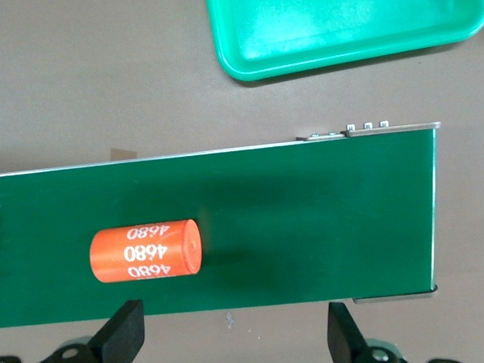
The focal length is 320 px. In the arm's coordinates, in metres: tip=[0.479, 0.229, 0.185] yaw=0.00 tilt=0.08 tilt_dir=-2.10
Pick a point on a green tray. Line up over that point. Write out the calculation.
Green tray: pixel (265, 38)
Going straight down, the gripper lands at: (251, 238)
Offset right in the picture ≈ 0.013 m
Offset up in the picture ≈ 0.187 m
Picture right, in the arm's axes = (cos(yaw), sin(yaw)) = (cos(0.00), sin(0.00)) = (1.000, 0.000)
Picture up, in the arm's axes = (-sin(yaw), cos(yaw)) = (0.000, 1.000)
Move = offset right · picture right + offset up · picture up = 0.013 · (1.000, 0.000) + 0.187 · (0.000, 1.000) = (0.013, 0.187) m
New position = tip + move = (0.479, 0.229) + (0.013, 0.187) = (0.492, 0.416) m
Distance to move = √(0.013² + 0.187²) = 0.187 m
Already lined up (within 0.02 m)? 0.187 ≥ 0.02, so no
